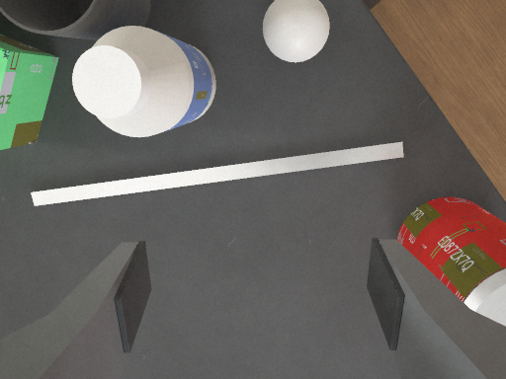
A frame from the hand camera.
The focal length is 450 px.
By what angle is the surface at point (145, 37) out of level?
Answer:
About 59 deg
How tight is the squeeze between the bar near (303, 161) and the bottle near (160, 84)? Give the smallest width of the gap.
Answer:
About 32 mm
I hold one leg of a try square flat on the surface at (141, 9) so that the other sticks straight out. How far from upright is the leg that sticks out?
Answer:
About 86 deg
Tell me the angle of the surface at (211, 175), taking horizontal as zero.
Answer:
About 0 deg
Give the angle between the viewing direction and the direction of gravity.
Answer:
About 14 deg
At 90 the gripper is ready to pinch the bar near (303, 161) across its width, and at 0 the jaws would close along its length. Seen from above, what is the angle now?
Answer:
About 8 deg
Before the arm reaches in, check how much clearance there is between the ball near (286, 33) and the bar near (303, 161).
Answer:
About 61 mm
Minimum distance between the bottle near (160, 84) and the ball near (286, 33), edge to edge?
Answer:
About 39 mm
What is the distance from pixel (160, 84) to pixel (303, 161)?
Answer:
About 125 mm
